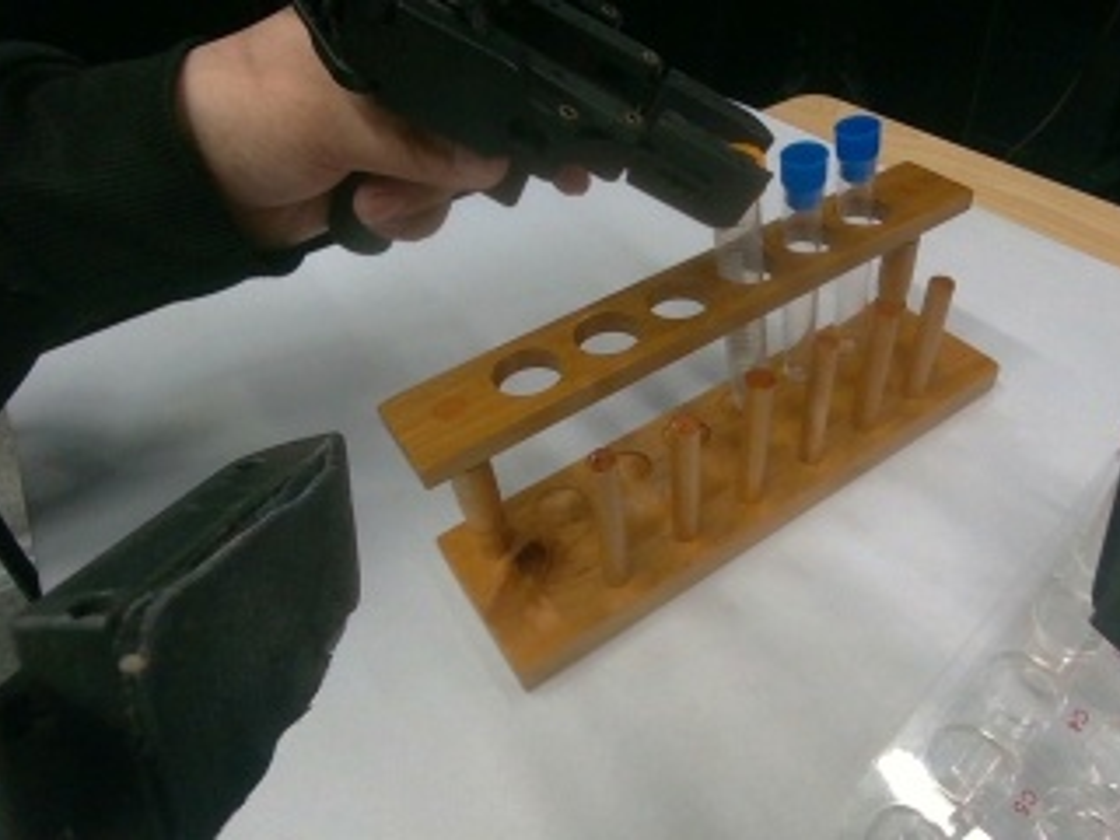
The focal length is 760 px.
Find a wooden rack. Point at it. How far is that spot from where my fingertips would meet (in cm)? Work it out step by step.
Where the fingertips would meet: pixel (706, 463), depth ≈ 11.2 cm
Wooden rack: pixel (572, 554), depth ≈ 27.4 cm
Forward = object depth - fingertip depth = 27.4 - 11.2 = 16.2 cm
Right of the fingertips ≈ -3.5 cm
Down from the fingertips ≈ 4.2 cm
Straight-line distance = sqrt(forward^2 + right^2 + down^2) = sqrt(16.2^2 + (-3.5)^2 + 4.2^2) = 17.1 cm
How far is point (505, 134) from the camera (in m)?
0.200
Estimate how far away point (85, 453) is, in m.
0.351
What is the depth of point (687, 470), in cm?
24.5
